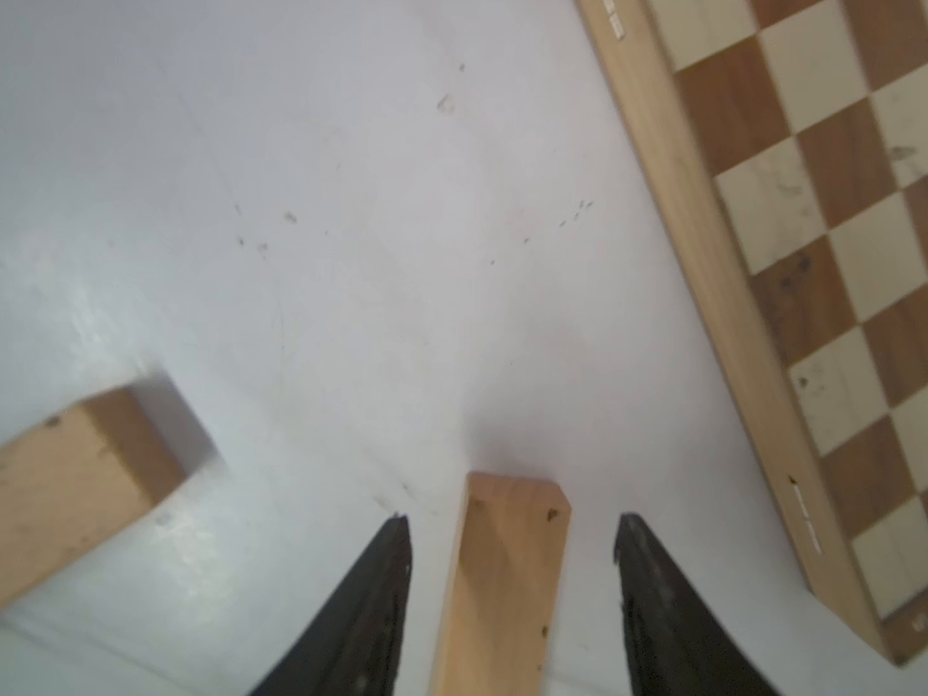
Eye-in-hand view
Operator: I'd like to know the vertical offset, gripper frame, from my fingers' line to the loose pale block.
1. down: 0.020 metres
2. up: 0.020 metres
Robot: 1
